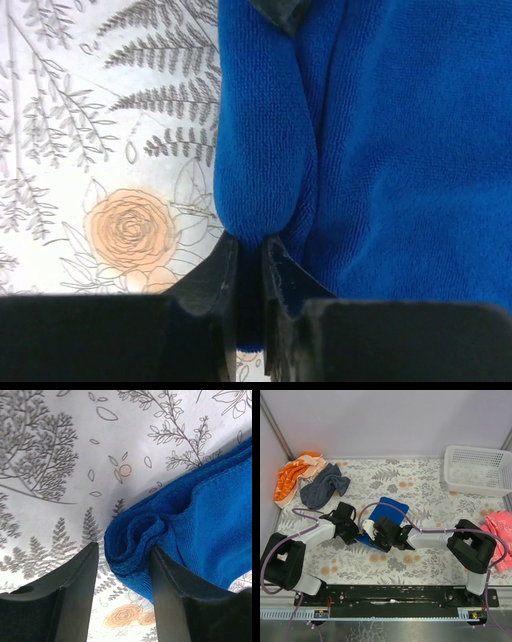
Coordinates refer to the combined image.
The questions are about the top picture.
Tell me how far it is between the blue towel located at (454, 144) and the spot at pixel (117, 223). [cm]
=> 15.1cm
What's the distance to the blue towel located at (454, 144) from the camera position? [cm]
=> 14.6cm
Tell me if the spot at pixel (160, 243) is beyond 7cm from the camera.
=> yes
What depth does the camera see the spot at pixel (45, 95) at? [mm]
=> 145mm
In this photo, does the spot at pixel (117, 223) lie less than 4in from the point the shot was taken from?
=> no
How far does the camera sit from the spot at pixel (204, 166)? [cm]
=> 15.4cm
